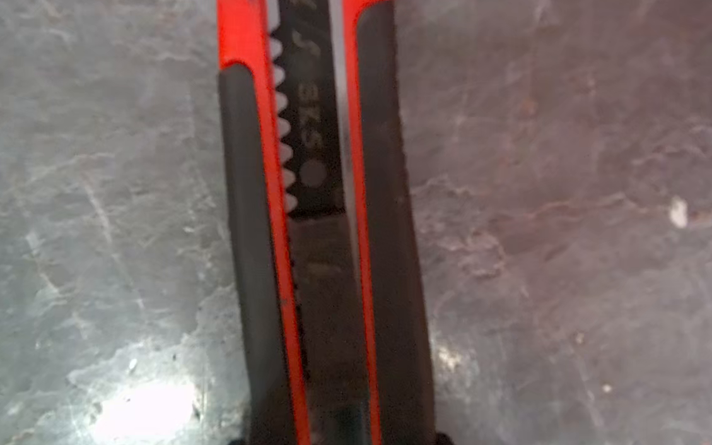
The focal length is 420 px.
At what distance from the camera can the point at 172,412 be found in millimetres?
93

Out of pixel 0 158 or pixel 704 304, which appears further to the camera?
pixel 704 304

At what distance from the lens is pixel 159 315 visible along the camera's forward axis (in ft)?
0.29

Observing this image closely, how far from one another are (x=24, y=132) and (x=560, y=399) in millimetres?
127

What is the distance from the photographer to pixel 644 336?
0.333ft

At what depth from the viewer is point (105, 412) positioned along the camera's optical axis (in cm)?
9.1

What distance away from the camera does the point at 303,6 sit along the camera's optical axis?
7.5 cm

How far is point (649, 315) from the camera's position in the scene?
10.0 cm

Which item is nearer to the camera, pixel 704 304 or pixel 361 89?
pixel 361 89

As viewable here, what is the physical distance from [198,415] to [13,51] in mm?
78

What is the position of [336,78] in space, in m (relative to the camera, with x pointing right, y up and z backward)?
(-0.004, 0.024, -0.077)

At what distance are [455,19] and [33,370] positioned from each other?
111mm

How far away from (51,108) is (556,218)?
0.342 ft

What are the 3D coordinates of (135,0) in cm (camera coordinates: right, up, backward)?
(-4.1, 3.9, -7.7)

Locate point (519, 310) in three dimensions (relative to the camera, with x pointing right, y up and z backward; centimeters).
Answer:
(3.6, -1.8, -9.7)

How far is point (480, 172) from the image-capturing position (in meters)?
0.09

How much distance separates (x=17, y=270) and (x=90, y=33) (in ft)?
0.16

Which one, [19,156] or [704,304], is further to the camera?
[704,304]

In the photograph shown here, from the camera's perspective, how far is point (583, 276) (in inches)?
3.82

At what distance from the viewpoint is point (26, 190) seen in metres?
0.08
